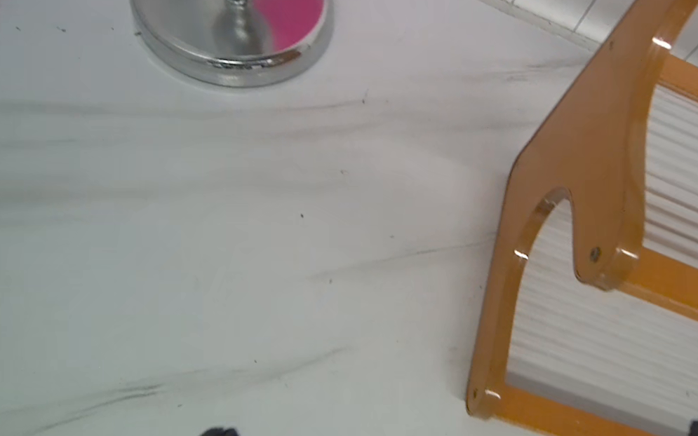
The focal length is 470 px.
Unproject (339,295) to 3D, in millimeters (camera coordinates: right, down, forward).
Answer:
(-2, 47, 323)

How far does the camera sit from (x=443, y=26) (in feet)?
1.407

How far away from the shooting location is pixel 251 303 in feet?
1.039

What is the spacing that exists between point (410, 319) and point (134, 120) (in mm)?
227

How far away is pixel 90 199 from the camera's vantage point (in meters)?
0.331

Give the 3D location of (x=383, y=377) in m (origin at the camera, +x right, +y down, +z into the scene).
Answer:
(0.025, 0.093, 0.308)

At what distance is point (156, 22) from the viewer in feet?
1.216

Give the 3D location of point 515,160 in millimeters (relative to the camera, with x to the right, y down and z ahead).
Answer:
(137, -44, 364)

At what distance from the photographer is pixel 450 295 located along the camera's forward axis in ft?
1.085

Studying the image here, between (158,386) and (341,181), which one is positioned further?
(341,181)

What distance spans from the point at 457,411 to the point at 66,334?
0.747 feet

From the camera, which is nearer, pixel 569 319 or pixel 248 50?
pixel 569 319

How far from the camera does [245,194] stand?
34.2 centimetres

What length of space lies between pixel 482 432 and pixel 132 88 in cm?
32.4

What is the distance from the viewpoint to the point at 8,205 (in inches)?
12.78

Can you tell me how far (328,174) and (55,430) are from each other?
198 millimetres

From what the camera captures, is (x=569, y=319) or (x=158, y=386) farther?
(x=569, y=319)

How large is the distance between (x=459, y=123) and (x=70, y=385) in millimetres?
299

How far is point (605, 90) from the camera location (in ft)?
0.751

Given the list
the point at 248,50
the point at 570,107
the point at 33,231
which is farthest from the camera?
the point at 248,50

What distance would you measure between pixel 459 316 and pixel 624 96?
179mm

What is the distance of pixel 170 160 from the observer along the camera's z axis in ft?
1.136

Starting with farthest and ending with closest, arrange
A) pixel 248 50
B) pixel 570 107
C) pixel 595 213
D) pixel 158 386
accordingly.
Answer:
pixel 248 50 > pixel 158 386 > pixel 570 107 > pixel 595 213
